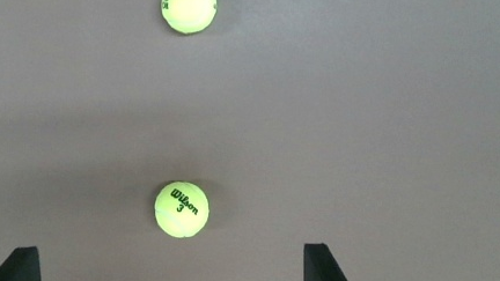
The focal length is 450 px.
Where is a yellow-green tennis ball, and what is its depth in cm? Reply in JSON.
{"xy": [190, 0], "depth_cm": 51.6}
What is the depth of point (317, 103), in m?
0.585
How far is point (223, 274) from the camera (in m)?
0.606
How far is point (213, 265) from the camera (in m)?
0.605
